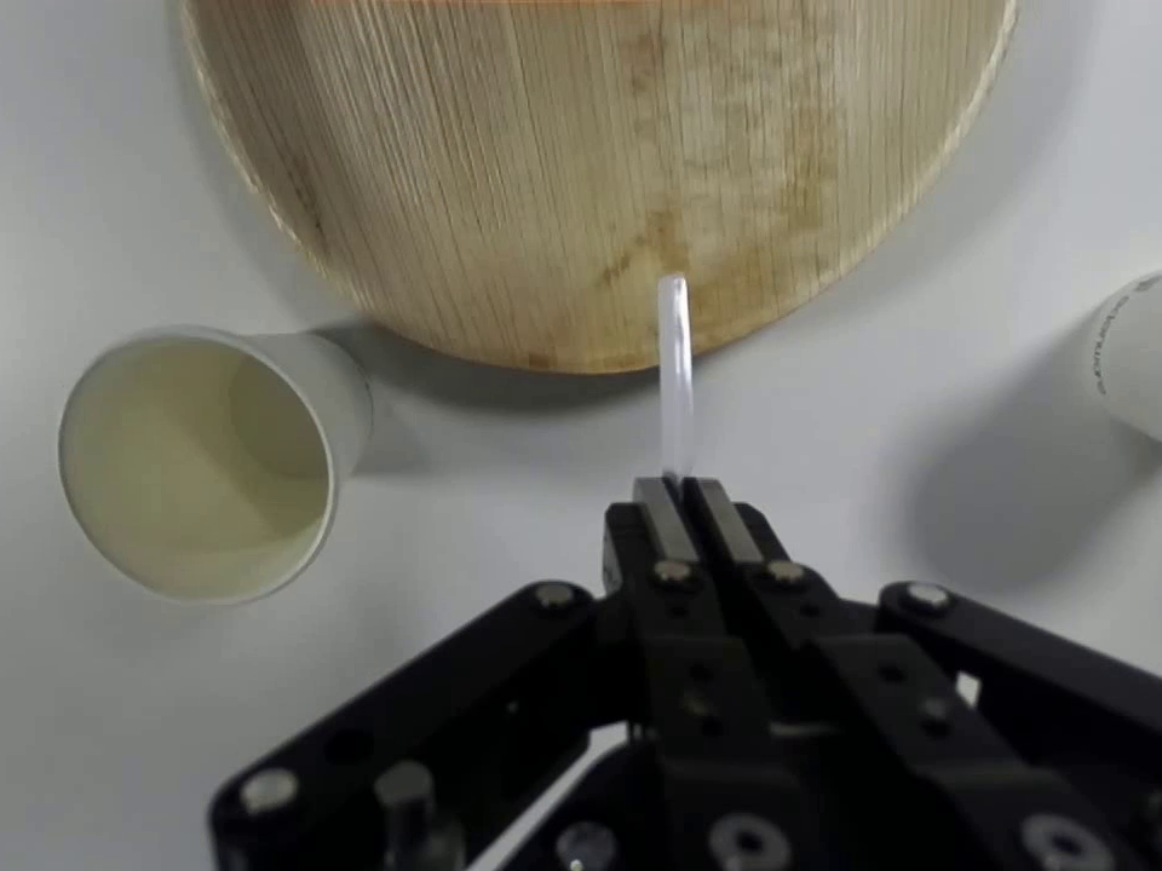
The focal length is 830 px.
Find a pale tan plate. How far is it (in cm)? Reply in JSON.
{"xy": [510, 155], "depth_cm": 27.8}
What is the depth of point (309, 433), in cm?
30.9
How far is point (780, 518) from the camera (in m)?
0.301
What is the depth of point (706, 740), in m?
0.085
